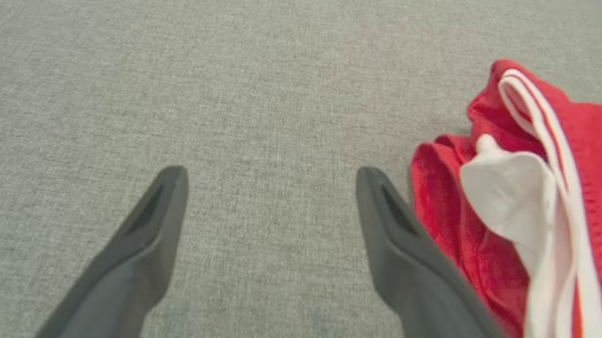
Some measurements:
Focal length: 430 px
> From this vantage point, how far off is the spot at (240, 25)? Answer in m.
0.255 m
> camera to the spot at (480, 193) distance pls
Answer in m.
0.152 m
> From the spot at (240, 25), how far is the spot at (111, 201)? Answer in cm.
14.4 cm
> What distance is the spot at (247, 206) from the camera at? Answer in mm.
168 mm
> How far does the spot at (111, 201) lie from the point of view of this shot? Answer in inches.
6.3 in
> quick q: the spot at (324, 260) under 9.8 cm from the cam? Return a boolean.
false
